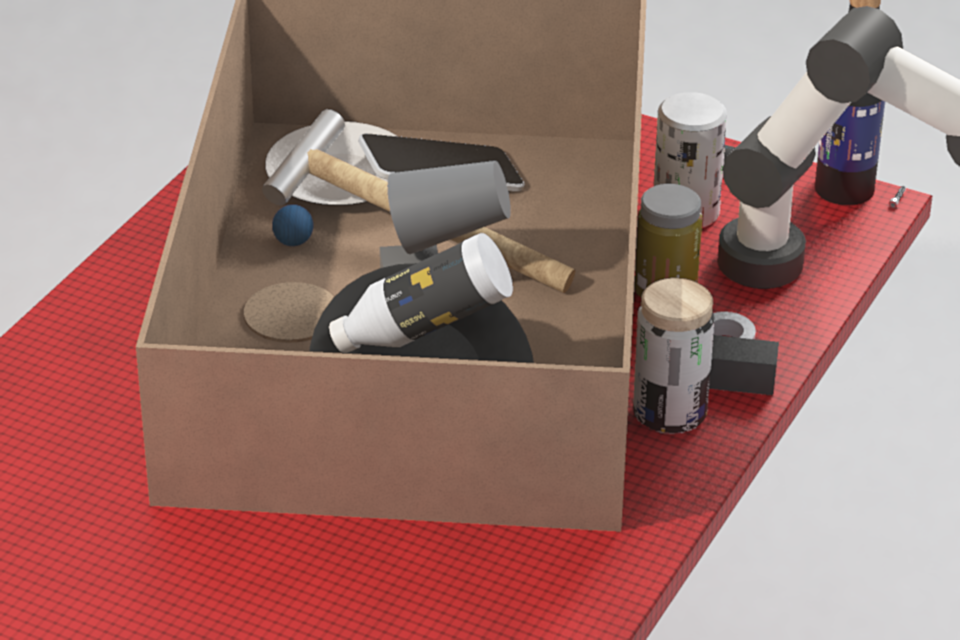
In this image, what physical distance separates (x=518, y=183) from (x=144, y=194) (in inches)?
55.08

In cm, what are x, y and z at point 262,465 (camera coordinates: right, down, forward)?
(-18.2, 12.2, 224.0)

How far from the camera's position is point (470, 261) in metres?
2.26

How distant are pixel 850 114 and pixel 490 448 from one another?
0.59 meters

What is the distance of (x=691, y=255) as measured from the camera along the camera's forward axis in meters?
2.48

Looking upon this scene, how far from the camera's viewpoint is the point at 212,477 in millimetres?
2252

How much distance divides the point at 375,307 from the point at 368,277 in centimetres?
7.8

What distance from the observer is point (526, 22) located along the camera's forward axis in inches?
104.43

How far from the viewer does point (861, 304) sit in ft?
8.28

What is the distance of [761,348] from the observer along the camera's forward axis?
2.40 metres

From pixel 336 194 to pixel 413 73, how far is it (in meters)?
0.16

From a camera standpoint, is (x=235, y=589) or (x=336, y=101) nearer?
(x=235, y=589)

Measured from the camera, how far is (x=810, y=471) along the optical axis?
3.45 m

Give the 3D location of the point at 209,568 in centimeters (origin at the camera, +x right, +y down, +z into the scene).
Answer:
(-22.3, 20.5, 221.4)

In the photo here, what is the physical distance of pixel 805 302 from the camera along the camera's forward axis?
2515 millimetres

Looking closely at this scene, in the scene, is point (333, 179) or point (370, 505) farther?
point (333, 179)

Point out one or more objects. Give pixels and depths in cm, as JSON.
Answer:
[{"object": "phone", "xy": [430, 155], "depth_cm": 263.8}, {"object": "block", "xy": [743, 365], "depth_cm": 238.8}]

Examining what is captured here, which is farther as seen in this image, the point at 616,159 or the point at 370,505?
the point at 616,159
